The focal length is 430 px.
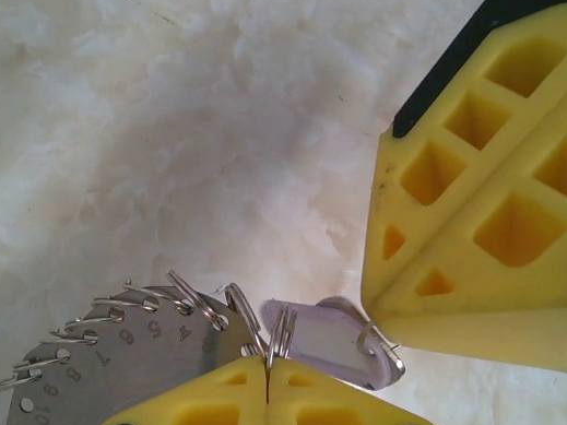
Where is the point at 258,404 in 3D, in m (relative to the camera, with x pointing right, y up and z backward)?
(-0.004, -0.032, -0.070)

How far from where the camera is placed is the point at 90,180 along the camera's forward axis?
19.6 centimetres

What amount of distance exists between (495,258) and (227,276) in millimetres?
147

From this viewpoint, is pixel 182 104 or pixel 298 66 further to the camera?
pixel 298 66

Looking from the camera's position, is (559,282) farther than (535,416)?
No

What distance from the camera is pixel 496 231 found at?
7.4cm

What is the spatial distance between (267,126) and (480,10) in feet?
0.54

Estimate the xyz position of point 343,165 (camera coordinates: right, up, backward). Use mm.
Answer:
(35, 27, -251)

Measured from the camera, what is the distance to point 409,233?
0.08 m

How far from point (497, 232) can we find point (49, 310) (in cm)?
16.6

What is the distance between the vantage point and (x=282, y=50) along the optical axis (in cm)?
27.1

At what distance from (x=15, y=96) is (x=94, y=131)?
3.9 cm

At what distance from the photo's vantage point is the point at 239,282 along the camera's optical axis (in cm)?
20.2

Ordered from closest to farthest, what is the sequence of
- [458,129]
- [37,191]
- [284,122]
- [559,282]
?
1. [559,282]
2. [458,129]
3. [37,191]
4. [284,122]

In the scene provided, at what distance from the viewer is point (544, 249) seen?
0.229 feet

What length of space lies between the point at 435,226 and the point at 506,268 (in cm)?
1.4

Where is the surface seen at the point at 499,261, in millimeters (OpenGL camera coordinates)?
(34, -8, -68)

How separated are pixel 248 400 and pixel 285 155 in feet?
0.59

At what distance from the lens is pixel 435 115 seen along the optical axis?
0.08 m

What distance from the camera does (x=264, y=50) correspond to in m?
0.27

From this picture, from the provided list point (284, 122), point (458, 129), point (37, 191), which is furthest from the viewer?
point (284, 122)

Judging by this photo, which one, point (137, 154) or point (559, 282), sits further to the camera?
point (137, 154)

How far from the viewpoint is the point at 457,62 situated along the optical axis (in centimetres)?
8.5
